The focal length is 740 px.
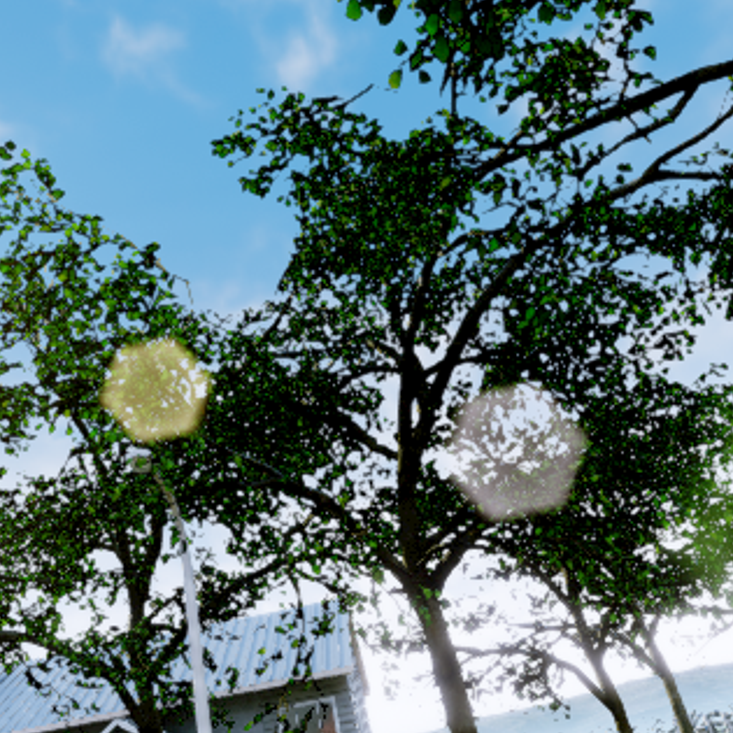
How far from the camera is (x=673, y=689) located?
1186 inches

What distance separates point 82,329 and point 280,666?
65.5 ft

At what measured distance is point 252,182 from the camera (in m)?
9.13

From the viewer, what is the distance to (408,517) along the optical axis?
13623 mm

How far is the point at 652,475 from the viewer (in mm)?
19479

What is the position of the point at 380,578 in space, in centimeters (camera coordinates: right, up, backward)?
(12, -253, -869)

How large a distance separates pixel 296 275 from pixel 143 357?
6.93 feet

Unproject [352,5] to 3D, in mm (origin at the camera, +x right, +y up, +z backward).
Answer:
(-75, 1409, -3053)

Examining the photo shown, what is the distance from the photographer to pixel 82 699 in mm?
25047

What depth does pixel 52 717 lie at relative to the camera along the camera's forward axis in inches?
944

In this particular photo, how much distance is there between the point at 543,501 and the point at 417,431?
166 inches

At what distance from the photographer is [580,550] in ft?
32.6

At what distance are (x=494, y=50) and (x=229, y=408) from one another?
1214cm

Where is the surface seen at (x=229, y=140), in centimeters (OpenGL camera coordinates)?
(-173, 272, -920)

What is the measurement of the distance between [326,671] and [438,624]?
1305 cm

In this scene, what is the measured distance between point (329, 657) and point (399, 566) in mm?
14338

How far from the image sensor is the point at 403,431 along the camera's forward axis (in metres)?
13.8

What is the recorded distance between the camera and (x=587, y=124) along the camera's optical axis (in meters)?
7.61
